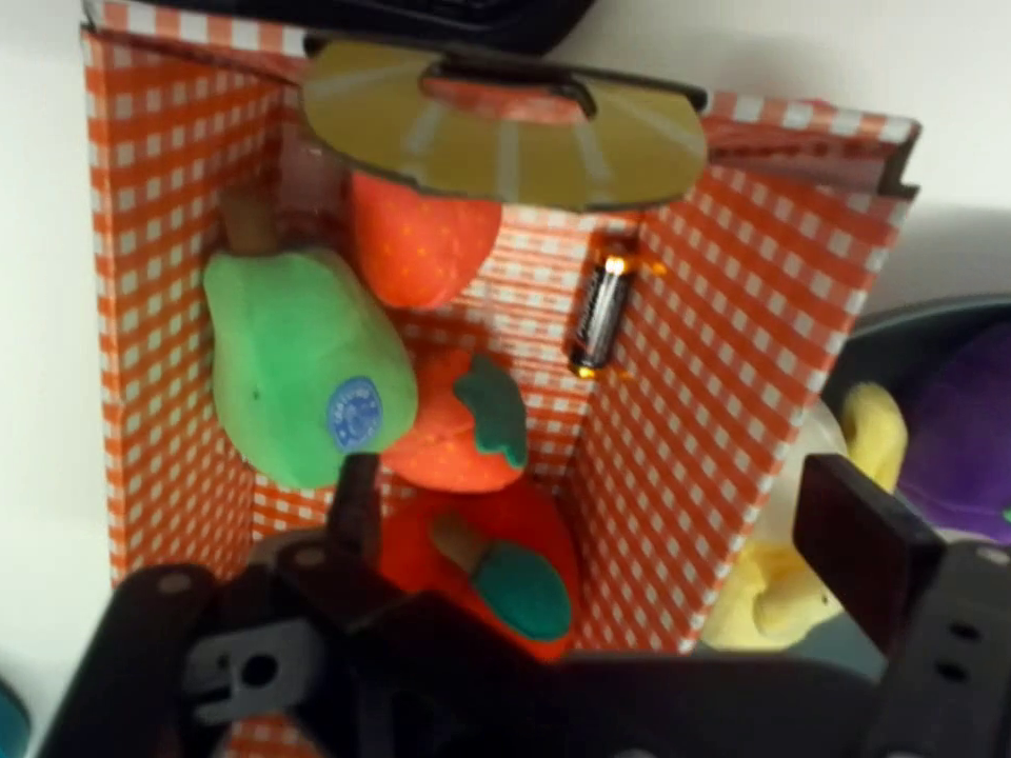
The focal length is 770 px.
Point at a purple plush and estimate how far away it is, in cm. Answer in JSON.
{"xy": [1007, 414], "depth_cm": 24.4}
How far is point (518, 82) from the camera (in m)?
0.163
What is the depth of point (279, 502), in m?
0.333
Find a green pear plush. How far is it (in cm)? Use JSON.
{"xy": [314, 375], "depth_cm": 21.8}
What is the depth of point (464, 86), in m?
0.157
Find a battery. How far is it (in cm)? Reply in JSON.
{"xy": [614, 259], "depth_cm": 26.3}
